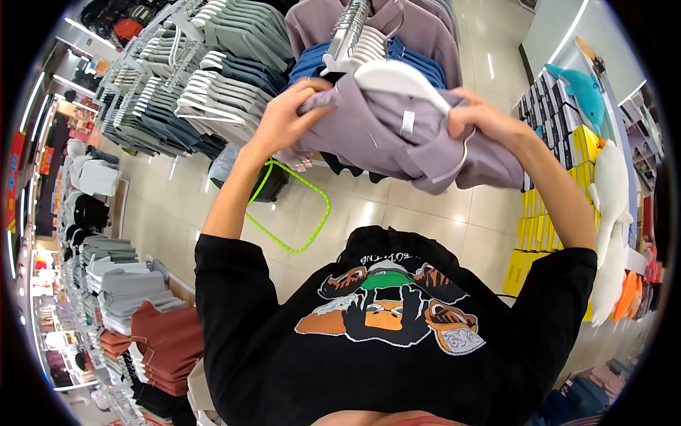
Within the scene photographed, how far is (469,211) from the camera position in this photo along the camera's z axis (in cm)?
134.3

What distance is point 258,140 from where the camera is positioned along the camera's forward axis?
0.313 m

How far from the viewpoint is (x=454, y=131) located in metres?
0.207

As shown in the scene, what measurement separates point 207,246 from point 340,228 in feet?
4.041

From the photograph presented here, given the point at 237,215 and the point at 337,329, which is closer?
the point at 337,329

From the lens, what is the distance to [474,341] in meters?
0.181

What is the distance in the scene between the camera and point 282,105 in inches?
11.50

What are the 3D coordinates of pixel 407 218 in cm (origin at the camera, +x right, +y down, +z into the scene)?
(46.9, 4.0, 141.5)

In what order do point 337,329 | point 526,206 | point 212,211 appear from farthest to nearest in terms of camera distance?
point 526,206, point 212,211, point 337,329

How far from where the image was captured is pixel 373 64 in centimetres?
19.0

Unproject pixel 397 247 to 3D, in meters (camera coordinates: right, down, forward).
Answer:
(0.133, 0.078, 0.475)

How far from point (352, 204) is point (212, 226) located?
1253 millimetres

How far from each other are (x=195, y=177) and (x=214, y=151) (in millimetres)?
1092

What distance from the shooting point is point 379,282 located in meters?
0.336

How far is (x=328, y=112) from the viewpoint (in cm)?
30.8

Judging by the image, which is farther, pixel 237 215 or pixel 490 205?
pixel 490 205

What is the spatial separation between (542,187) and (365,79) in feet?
0.903

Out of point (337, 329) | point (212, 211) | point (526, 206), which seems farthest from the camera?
point (526, 206)

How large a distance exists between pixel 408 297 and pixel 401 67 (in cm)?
29.1

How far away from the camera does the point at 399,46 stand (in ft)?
1.359

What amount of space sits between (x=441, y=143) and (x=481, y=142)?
65 mm

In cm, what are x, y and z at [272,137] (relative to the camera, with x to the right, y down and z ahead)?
(-10.0, -11.3, 30.7)
